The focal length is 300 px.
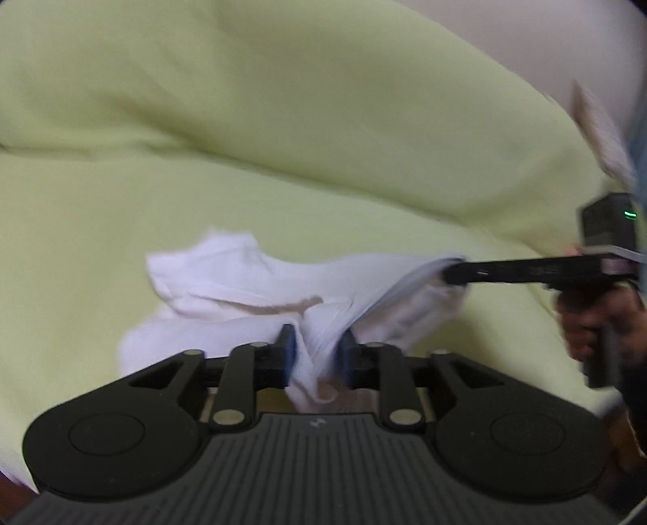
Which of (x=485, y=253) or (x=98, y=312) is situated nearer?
(x=98, y=312)

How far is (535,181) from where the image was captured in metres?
0.598

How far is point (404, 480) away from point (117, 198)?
454 mm

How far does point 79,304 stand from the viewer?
22.1 cm

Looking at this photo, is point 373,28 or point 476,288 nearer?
point 373,28

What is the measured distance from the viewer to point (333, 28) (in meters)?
0.367

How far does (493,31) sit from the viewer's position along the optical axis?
0.595 metres

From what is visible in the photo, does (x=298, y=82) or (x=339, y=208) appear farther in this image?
(x=339, y=208)

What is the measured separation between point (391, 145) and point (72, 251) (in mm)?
527

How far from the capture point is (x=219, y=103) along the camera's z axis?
1.453ft

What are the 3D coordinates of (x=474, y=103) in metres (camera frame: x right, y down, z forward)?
(0.294, -0.300, 0.460)

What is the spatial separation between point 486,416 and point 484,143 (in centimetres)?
62.2

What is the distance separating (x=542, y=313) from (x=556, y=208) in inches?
14.70

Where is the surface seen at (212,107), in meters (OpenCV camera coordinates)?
(-0.183, -0.265, 0.444)

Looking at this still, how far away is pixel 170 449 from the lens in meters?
0.047

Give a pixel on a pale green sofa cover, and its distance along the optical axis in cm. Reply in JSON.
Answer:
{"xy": [282, 101], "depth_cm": 44.9}

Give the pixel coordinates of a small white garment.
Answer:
(251, 282)

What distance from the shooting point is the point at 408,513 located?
3.5 centimetres

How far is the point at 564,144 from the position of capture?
52.8 cm
